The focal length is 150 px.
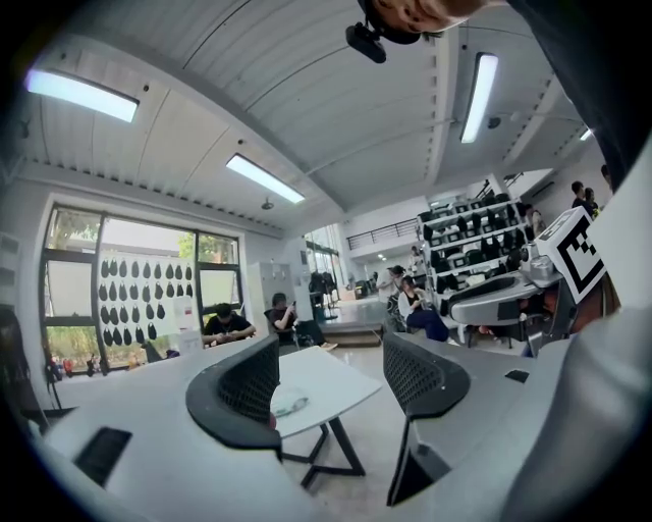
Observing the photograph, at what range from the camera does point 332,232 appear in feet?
17.99

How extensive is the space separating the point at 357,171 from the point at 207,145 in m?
2.16

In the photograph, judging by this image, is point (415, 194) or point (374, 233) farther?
point (374, 233)

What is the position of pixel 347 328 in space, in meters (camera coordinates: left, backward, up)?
(-0.373, -3.095, -1.472)

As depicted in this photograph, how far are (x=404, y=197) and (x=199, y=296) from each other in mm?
4403

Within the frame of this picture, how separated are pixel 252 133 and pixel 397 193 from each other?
283.7 centimetres

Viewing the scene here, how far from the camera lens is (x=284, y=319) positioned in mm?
2258

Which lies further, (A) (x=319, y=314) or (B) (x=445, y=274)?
(A) (x=319, y=314)

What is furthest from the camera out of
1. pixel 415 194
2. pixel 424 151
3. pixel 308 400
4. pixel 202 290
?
pixel 415 194

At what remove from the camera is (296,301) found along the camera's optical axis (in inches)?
138.24

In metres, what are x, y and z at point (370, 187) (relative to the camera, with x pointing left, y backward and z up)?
(-0.793, -2.836, 1.449)

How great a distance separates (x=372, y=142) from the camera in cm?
169.1

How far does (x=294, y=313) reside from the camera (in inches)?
102.81

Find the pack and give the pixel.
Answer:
[287, 403]

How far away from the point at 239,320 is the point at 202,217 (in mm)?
1903

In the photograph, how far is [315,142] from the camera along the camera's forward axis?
5.363 ft

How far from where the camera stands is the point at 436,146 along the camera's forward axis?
1639mm

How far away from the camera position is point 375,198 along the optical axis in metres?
3.14
